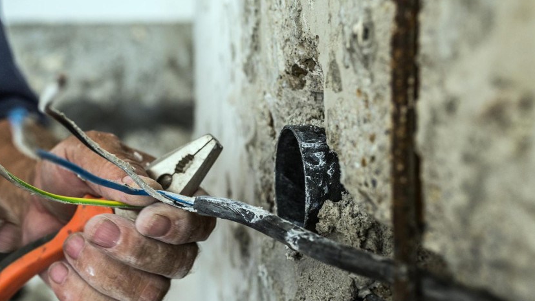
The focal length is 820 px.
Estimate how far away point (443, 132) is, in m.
0.28
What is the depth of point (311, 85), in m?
0.44
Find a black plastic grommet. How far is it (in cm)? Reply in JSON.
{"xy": [305, 174], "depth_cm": 39.3}
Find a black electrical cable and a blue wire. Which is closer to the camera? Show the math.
Black electrical cable: pixel (295, 236), depth: about 33.8 cm
Blue wire: pixel (77, 170), depth: about 39.1 cm
Compare the depths: 33.8 < 39.1
Closer to the camera: black electrical cable
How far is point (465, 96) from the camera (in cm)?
27.1
